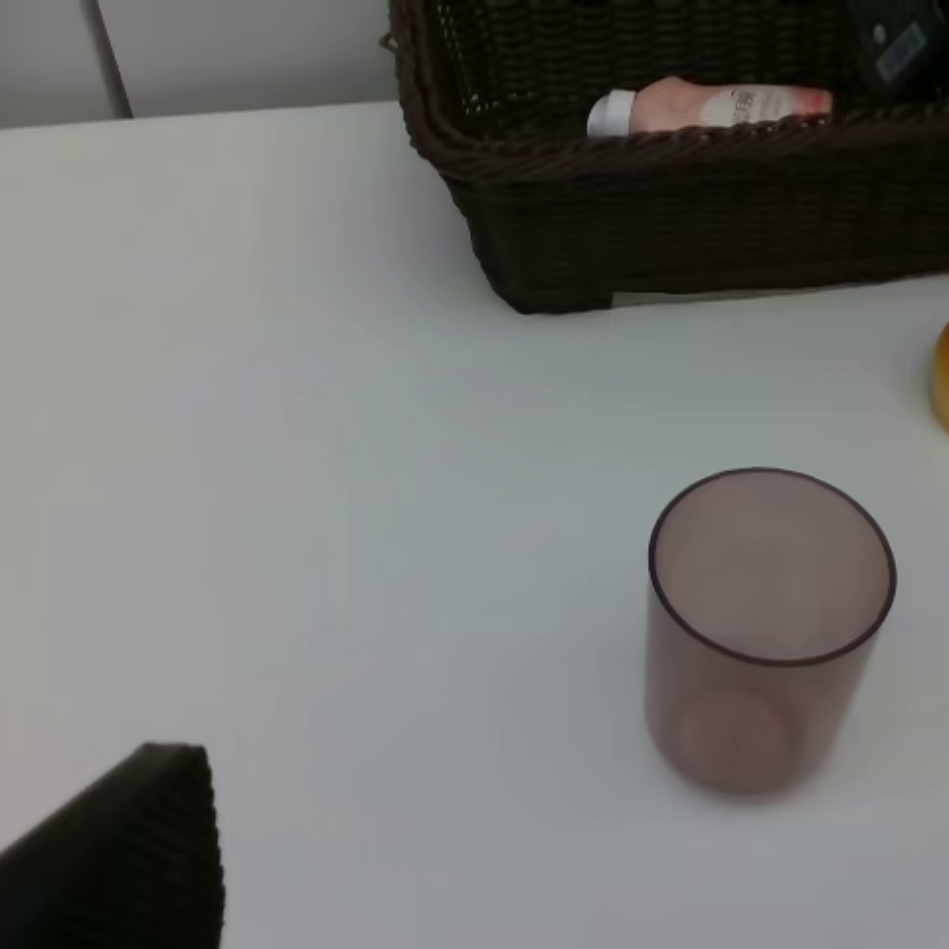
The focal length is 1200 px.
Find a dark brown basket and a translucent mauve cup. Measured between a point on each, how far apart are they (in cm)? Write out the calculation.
Dark brown basket: at (914, 186), depth: about 49.2 cm
Translucent mauve cup: at (770, 564), depth: about 38.2 cm
Difference across the image: about 16.5 cm
Depth difference = 49.2 - 38.2 = 11.0 cm
Total distance = sqrt(difference across the image^2 + depth difference^2) = sqrt(16.5^2 + 11.0^2) = 19.8 cm
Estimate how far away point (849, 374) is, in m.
0.514
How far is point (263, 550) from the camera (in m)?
0.454
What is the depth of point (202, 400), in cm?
50.4
